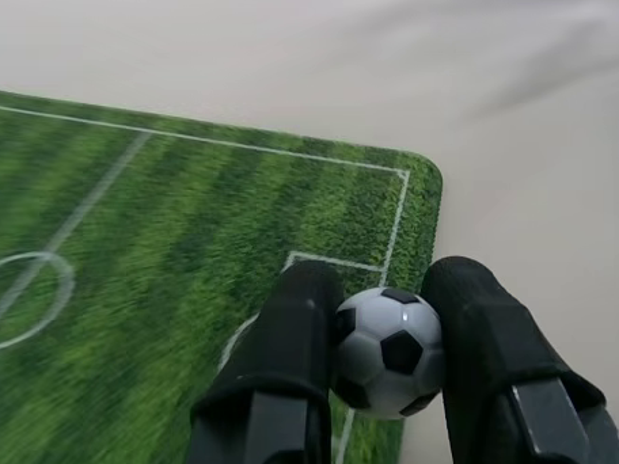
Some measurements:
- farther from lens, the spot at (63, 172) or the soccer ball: the spot at (63, 172)
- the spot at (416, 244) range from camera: 16.1 centimetres
